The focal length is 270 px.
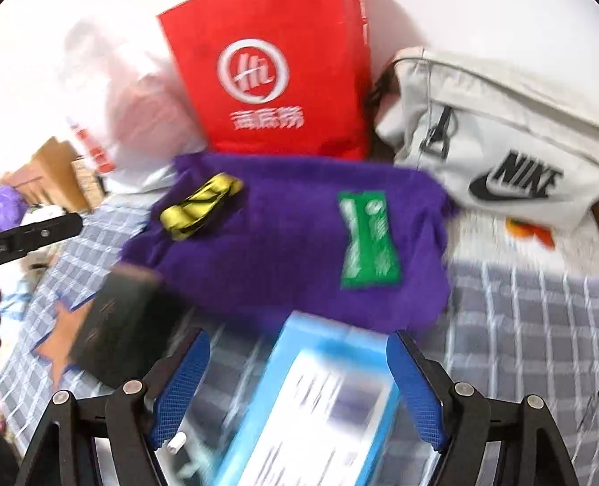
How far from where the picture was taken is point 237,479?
0.387ft

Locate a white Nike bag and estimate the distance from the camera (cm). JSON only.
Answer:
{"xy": [501, 135], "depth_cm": 20.9}

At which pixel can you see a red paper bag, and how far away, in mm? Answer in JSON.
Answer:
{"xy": [275, 64], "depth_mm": 252}

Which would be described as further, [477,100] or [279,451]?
[477,100]

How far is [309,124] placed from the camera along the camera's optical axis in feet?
1.00

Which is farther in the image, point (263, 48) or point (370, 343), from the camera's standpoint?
point (263, 48)

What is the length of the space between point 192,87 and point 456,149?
33.4cm

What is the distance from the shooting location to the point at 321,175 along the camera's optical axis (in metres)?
0.33

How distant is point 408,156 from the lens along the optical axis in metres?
0.29

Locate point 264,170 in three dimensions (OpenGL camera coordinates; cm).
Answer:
(-4.6, 9.7, -35.8)

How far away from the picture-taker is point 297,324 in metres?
0.18

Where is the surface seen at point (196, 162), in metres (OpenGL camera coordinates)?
(-0.154, 0.122, -0.377)

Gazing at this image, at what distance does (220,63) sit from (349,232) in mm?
251

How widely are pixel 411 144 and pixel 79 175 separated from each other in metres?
0.97

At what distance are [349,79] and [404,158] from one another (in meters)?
0.12

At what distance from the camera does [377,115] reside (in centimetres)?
30.6

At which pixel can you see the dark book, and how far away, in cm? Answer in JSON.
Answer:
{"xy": [120, 327], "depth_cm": 19.6}

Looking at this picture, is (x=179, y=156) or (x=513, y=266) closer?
(x=513, y=266)

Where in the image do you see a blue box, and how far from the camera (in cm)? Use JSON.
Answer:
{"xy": [311, 437], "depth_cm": 13.1}

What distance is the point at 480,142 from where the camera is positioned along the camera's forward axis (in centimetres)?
22.6

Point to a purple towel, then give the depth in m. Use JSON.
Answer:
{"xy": [283, 241], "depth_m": 0.295}

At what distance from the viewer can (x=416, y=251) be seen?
0.780 ft

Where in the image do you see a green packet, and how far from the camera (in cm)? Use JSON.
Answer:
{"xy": [369, 239], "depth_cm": 27.5}
